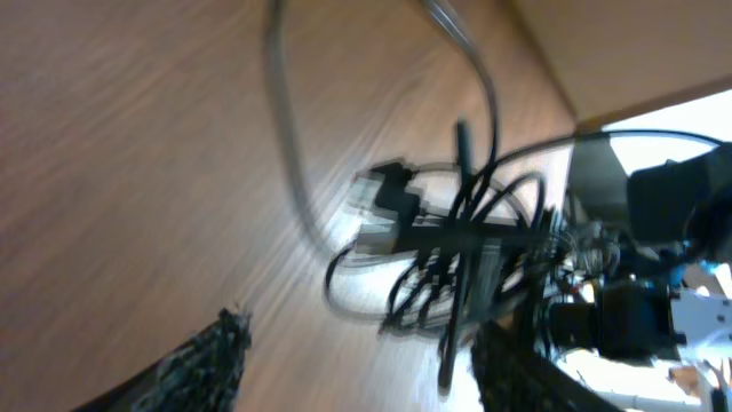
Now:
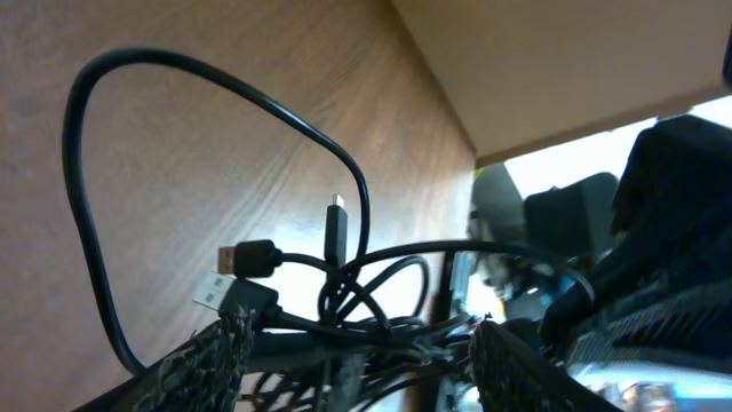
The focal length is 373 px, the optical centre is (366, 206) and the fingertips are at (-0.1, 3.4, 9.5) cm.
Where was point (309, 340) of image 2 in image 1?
[453, 229]
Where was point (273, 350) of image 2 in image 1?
[424, 236]
